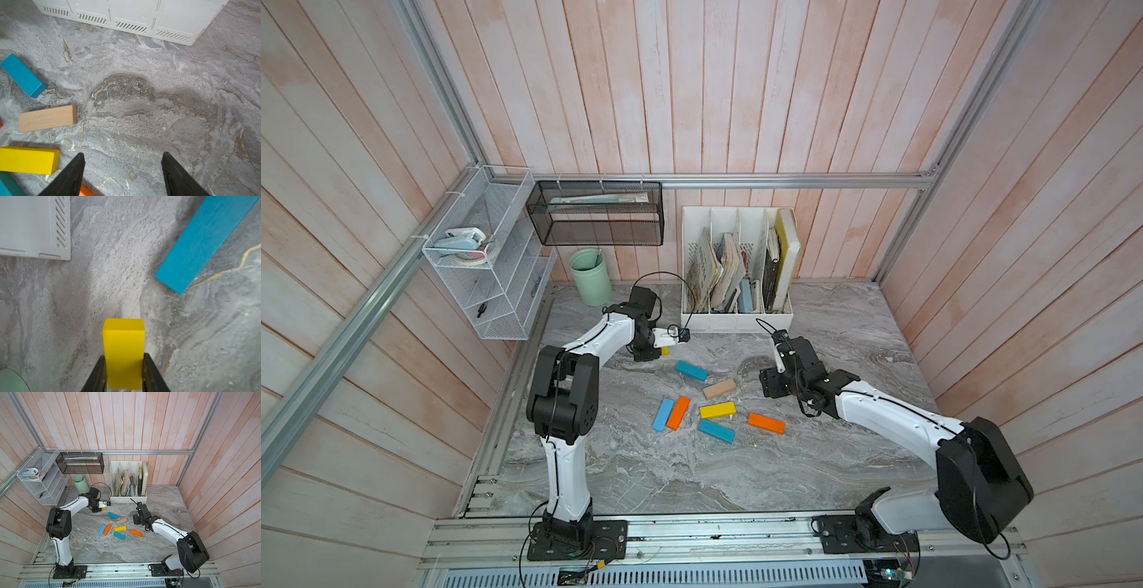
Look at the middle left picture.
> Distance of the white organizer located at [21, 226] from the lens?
Seen from the camera, the white organizer located at [21, 226] lies at a depth of 8cm.
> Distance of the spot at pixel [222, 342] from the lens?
Seen from the camera, the spot at pixel [222, 342] lies at a depth of 11cm.
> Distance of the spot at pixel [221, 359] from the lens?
Seen from the camera, the spot at pixel [221, 359] lies at a depth of 12cm.
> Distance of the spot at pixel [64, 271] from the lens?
Seen from the camera, the spot at pixel [64, 271] lies at a depth of 14cm.
